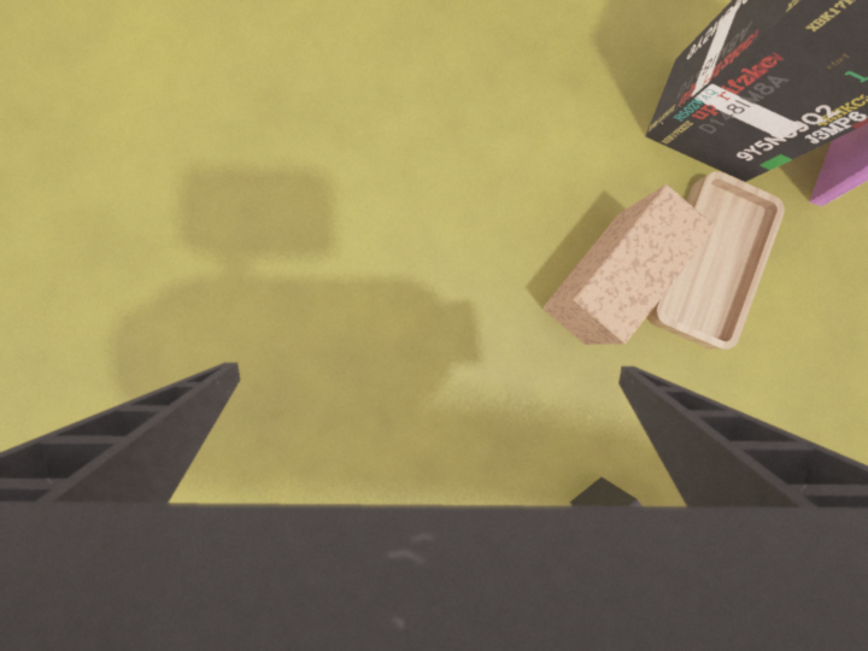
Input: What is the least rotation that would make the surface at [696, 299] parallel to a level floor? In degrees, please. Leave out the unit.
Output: 0
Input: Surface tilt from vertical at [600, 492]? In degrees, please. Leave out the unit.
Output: 0
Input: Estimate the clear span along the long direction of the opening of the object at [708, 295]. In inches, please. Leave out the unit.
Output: 3.2
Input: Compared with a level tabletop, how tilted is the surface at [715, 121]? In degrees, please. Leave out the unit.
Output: 90
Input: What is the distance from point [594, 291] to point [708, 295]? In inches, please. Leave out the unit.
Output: 3.7
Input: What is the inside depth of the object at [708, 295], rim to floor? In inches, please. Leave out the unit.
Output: 0.3
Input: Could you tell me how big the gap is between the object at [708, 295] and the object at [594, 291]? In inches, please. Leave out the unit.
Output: 0.2
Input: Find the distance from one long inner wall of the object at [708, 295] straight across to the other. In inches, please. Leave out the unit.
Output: 1.6
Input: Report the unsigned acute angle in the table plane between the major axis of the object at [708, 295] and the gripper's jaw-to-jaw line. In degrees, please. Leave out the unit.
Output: 68
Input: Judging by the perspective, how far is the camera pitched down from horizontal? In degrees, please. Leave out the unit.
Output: 85
